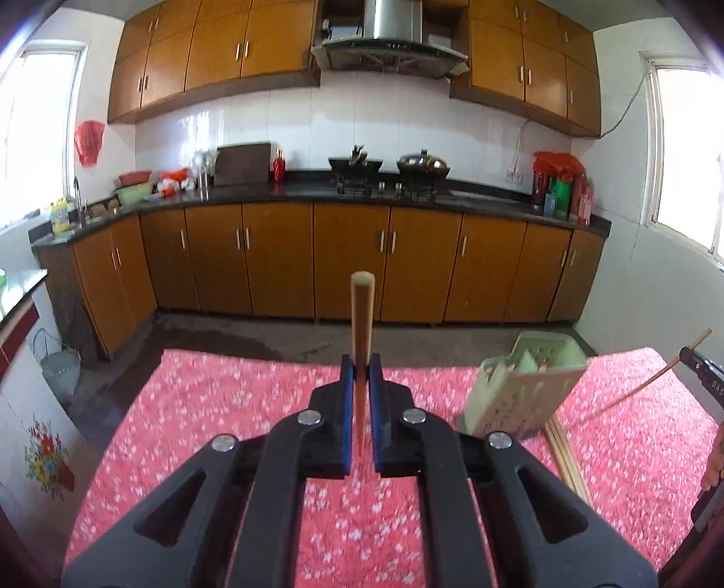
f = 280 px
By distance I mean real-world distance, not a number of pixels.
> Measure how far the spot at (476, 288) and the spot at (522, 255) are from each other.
Around 0.35 m
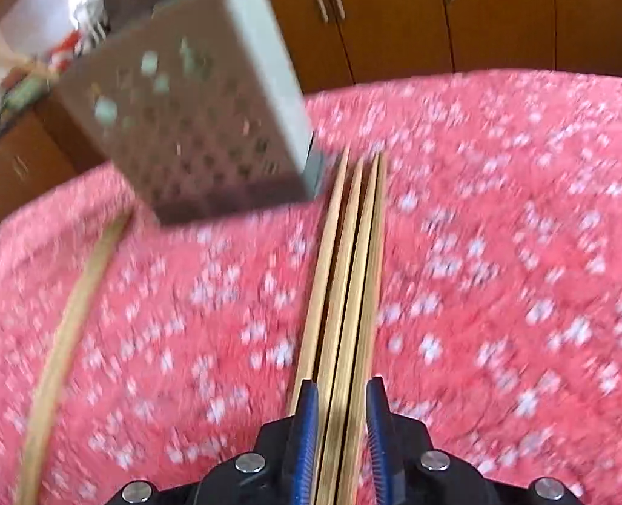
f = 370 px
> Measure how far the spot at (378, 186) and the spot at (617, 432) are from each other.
Around 0.18 m
